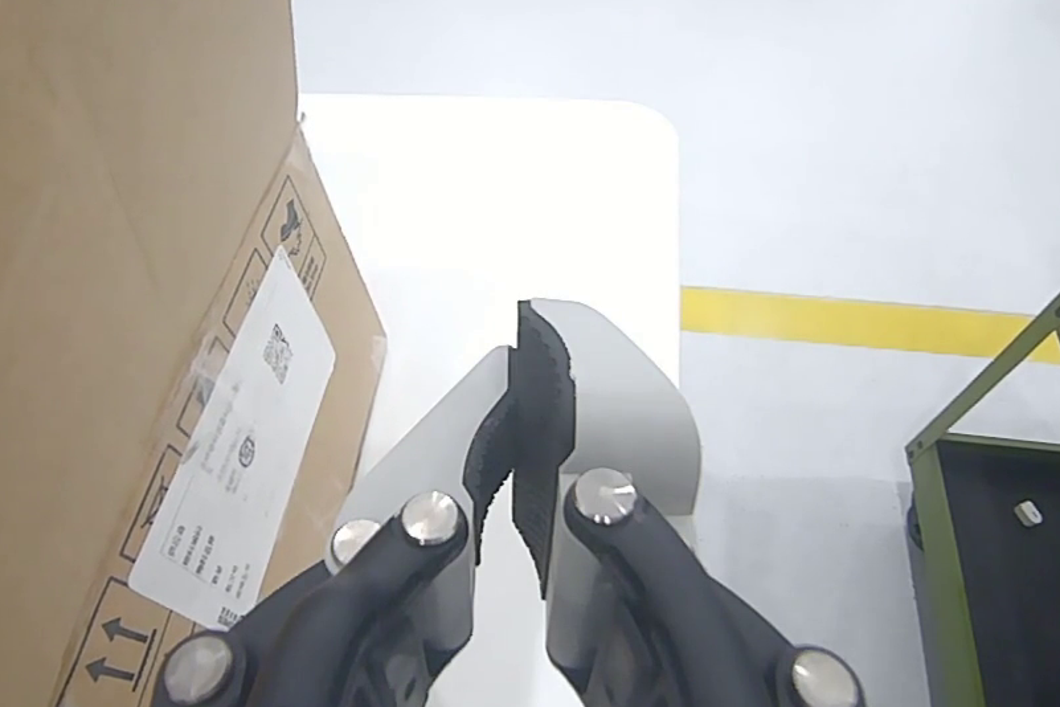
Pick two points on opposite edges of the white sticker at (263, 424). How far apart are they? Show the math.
Physical size ≈ 12.7 cm
Opposite edges: (180, 614), (314, 309)
Size in pixels = √((314 - 180)² + (614 - 309)²) = 333 px
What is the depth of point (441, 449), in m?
0.104
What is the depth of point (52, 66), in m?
0.103
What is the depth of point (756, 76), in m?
1.505
